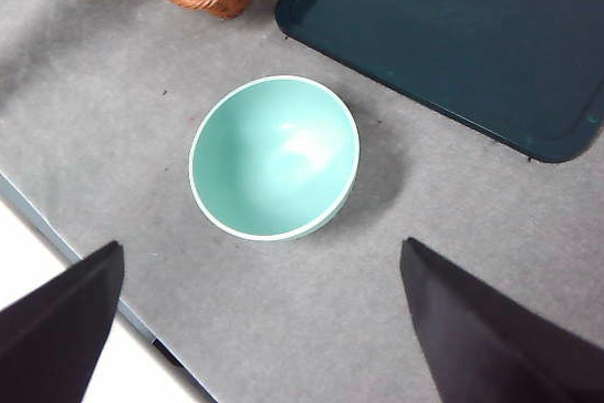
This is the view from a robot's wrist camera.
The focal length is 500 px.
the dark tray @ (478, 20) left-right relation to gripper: right
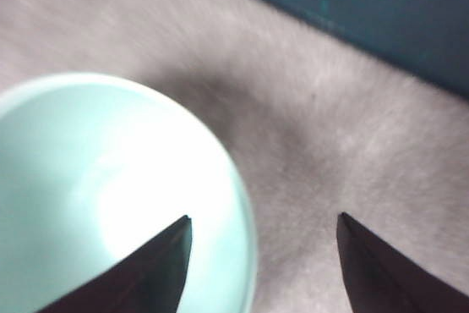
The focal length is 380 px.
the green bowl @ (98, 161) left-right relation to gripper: left
